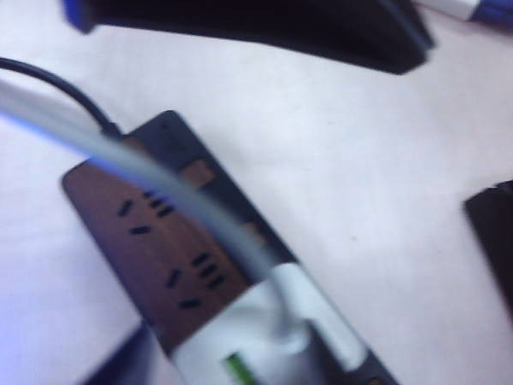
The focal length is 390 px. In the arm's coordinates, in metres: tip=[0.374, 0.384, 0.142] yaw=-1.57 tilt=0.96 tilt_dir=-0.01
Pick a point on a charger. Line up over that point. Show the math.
Charger: at (269, 335)
Where the gripper would land: (240, 336)
Offset right in the picture ≈ 0.012 m
Offset up in the picture ≈ 0.001 m
Picture right, in the arm's axes = (cos(yaw), sin(yaw)) = (cos(-1.57), sin(-1.57)) = (0.001, -1.000)
Picture up, in the arm's axes = (-sin(yaw), cos(yaw)) = (1.000, 0.001)
Move = offset right × picture right + offset up × picture up = 0.012 × (0.001, -1.000) + 0.001 × (1.000, 0.001) = (0.001, -0.012) m
Target = tip + move = (0.374, 0.384) + (0.001, -0.012) = (0.375, 0.372) m
Length of the move = √(0.001² + (-0.012)²) = 0.012 m
Lined up before the move (within 0.02 m)? 0.012 < 0.02, so yes
